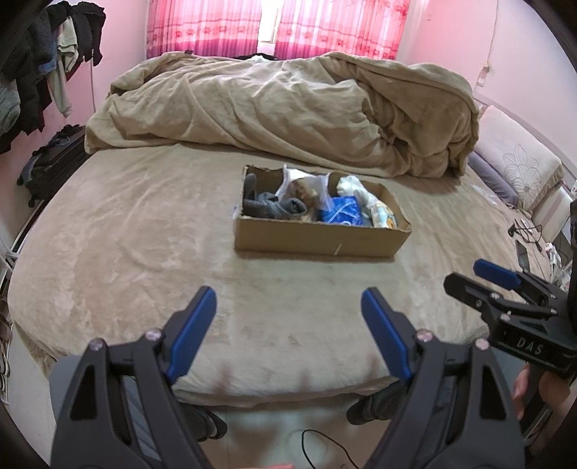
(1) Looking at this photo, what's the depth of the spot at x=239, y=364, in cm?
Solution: 21.2 centimetres
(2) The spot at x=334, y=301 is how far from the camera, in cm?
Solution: 28.0 centimetres
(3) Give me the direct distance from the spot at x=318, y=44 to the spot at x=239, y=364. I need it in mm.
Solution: 2935 millimetres
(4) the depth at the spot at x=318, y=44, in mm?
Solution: 1887 millimetres
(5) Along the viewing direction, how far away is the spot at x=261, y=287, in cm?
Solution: 27.5 centimetres
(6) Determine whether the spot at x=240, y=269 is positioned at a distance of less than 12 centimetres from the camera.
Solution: no
